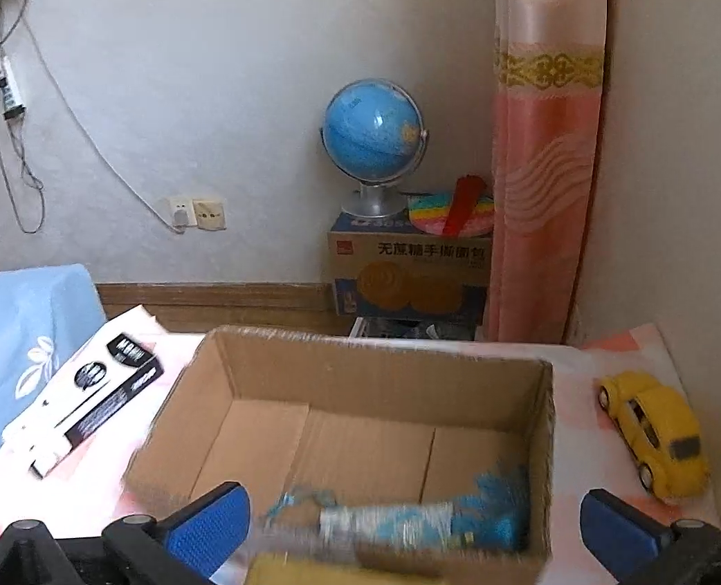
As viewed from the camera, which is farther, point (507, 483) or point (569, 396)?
point (569, 396)

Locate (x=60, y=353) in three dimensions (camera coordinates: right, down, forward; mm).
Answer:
(-522, 85, 782)

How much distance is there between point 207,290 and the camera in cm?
146.1

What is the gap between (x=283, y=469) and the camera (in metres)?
0.319

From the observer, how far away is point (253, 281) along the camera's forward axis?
142.4 cm

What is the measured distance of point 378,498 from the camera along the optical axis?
0.300m

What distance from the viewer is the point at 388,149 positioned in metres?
0.956

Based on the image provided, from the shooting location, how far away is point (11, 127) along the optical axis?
1.256 m

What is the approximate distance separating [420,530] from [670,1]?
50.9 centimetres

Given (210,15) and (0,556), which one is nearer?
(0,556)

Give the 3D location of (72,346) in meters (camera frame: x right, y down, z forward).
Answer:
(-0.511, 0.075, 0.807)

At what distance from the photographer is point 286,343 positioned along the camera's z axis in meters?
0.337

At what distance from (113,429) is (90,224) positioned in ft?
4.111

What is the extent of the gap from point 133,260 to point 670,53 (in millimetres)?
1454

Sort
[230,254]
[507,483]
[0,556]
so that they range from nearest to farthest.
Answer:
[0,556] < [507,483] < [230,254]

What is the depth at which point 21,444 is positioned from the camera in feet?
1.135

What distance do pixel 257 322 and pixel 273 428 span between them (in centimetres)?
107.1

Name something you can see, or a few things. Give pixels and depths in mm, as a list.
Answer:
- blue tasselled pouch [407, 523]: 258 mm
- open cardboard box [366, 382]: 336 mm
